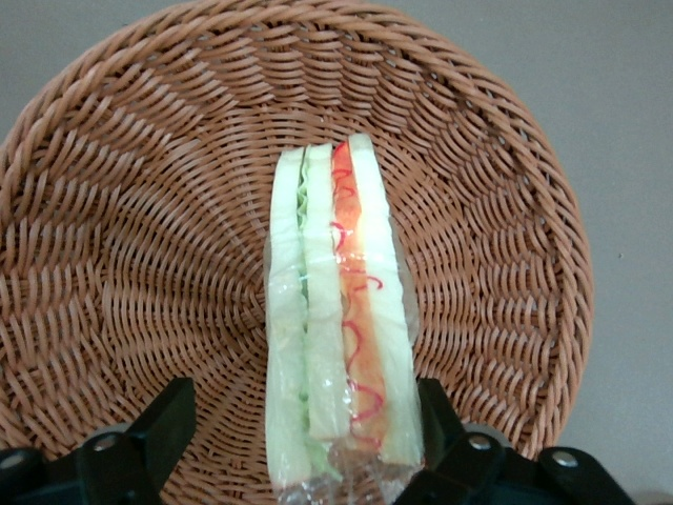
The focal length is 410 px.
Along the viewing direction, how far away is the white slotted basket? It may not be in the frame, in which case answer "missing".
missing
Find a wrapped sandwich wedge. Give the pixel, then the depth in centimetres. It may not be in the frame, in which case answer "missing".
[334, 327], 13.5 centimetres
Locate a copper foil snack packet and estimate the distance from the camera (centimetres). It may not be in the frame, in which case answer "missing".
missing
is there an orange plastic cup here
no
